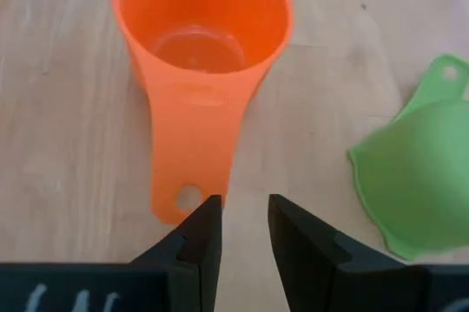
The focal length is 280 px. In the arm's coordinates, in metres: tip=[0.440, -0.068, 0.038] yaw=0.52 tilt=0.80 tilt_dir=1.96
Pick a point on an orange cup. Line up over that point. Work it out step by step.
Orange cup: at (207, 44)
Where the gripper would land: (226, 225)
Error right in the image: about -0.014 m
Error up in the image: about 0.107 m
Image right, in the arm's axes = (cos(yaw), sin(yaw)) = (cos(0.52), sin(0.52)) = (0.868, 0.497)
Image up, in the arm's axes = (-sin(yaw), cos(yaw)) = (-0.497, 0.868)
Move = error right * image right + error up * image up = -0.014 * (0.868, 0.497) + 0.107 * (-0.497, 0.868) = (-0.065, 0.086) m
Target = tip + move = (0.440, -0.068) + (-0.065, 0.086) = (0.375, 0.018) m
Distance to move = sqrt((-0.065)^2 + 0.086^2) = 0.108 m
Lined up before moving (within 0.02 m)? 0.108 >= 0.02, so no
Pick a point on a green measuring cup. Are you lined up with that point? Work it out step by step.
Green measuring cup: at (422, 160)
Where the gripper would land: (226, 225)
Error right in the image: about 0.085 m
Error up in the image: about 0.024 m
Image right, in the arm's axes = (cos(yaw), sin(yaw)) = (cos(0.52), sin(0.52)) = (0.868, 0.497)
Image up, in the arm's axes = (-sin(yaw), cos(yaw)) = (-0.497, 0.868)
Move = error right * image right + error up * image up = 0.085 * (0.868, 0.497) + 0.024 * (-0.497, 0.868) = (0.062, 0.063) m
Target = tip + move = (0.440, -0.068) + (0.062, 0.063) = (0.502, -0.005) m
Distance to move = sqrt(0.062^2 + 0.063^2) = 0.088 m
Lined up (within 0.02 m)? 0.088 >= 0.02, so no
